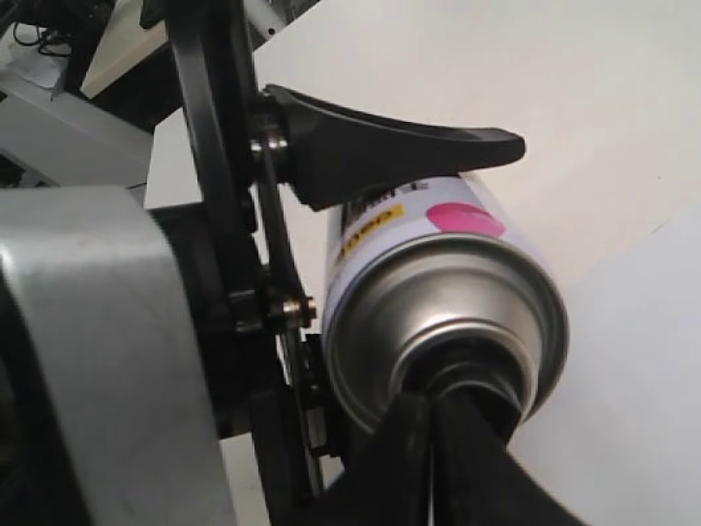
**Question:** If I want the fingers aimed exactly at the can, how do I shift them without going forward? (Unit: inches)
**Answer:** Right 0.1 in, up 0.8 in

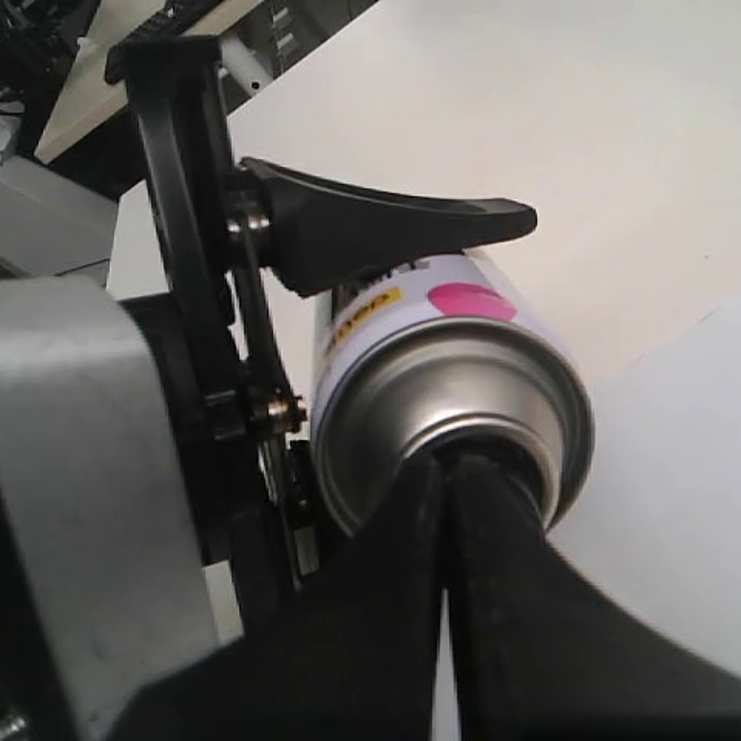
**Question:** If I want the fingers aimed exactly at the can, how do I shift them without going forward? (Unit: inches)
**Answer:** Left 0.1 in, up 0.7 in

